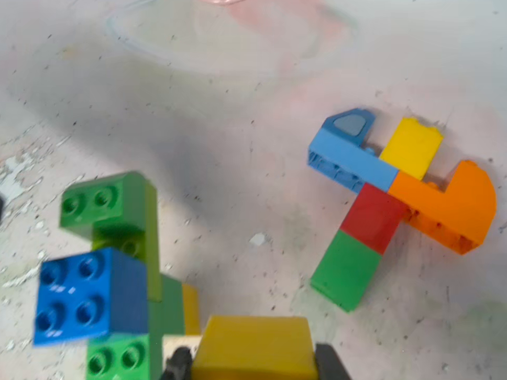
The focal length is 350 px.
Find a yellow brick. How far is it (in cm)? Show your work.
Pixel: (416, 140)
Opposite edges: (400, 169), (423, 125)
Apparent size = √((423 - 400)² + (169 - 125)²) = 50 px
Real size ≈ 3.8 cm
Depth = focal length · real size / apparent size = 350 · 3.8 / 50 = 26.6 cm
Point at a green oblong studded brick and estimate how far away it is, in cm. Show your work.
Pixel: (350, 262)
Opposite edges: (329, 299), (361, 243)
Apparent size = √((361 - 329)² + (299 - 243)²) = 64 px
Real size ≈ 4.1 cm
Depth = focal length · real size / apparent size = 350 · 4.1 / 64 = 22.4 cm
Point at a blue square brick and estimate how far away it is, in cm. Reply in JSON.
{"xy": [91, 286], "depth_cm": 14.4}
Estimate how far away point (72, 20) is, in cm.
42.0
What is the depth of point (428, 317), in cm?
24.5
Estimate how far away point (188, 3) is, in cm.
40.4
